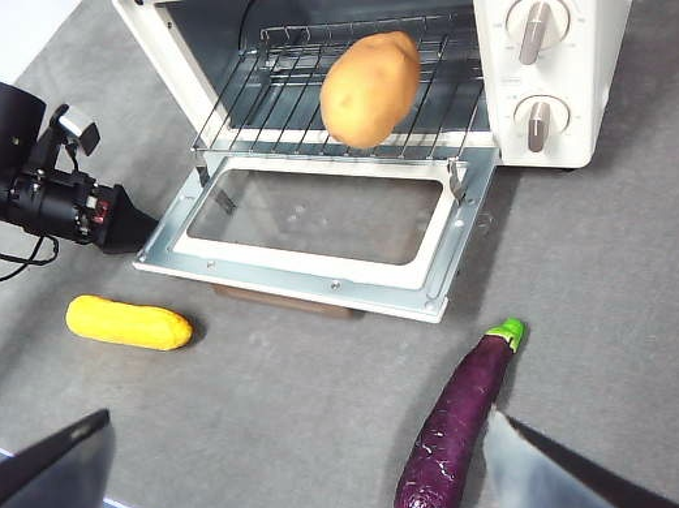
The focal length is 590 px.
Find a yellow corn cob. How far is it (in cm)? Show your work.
Location: (95, 318)
Endpoints: (125, 344), (132, 305)
Size in the image = sqrt((132 - 125)**2 + (344 - 305)**2) = 40 px
Real size ~ 3.5 cm
Distance from the camera = focal length * real size / size in the image = 590 * 3.5 / 40 = 51.6 cm
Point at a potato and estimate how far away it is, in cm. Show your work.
Location: (370, 87)
Endpoints: (331, 133), (412, 41)
Size in the image = sqrt((412 - 331)**2 + (133 - 41)**2) = 123 px
Real size ~ 9.0 cm
Distance from the camera = focal length * real size / size in the image = 590 * 9.0 / 123 = 43.2 cm
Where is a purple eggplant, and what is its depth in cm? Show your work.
Location: (428, 495)
Endpoints: (428, 416), (477, 435)
Size in the image = sqrt((477 - 428)**2 + (435 - 416)**2) = 53 px
Real size ~ 3.2 cm
Distance from the camera = focal length * real size / size in the image = 590 * 3.2 / 53 = 35.6 cm
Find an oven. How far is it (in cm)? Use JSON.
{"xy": [283, 211], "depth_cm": 57.5}
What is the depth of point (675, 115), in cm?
47.3
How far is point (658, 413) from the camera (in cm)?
36.4
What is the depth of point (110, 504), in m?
0.470
